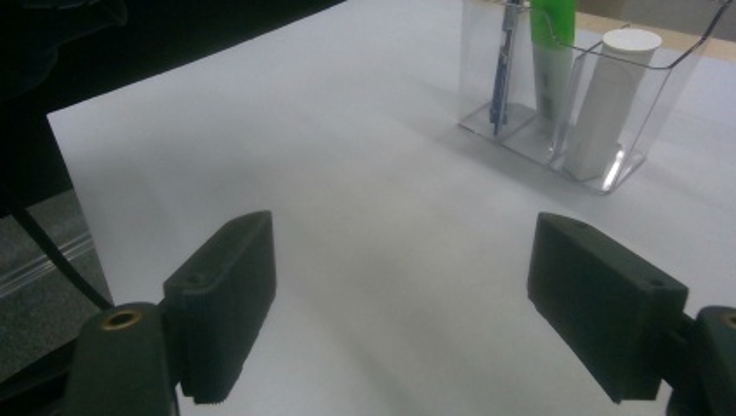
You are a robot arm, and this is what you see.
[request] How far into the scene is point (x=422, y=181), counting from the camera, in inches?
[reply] 10.6 in
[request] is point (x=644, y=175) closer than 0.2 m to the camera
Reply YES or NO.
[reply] NO
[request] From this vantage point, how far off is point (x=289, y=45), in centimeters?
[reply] 46.2 cm
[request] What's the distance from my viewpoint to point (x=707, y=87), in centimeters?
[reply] 30.8 cm
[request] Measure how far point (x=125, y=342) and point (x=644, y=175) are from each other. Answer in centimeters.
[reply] 29.5 cm
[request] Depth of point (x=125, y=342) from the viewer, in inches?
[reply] 2.3 in
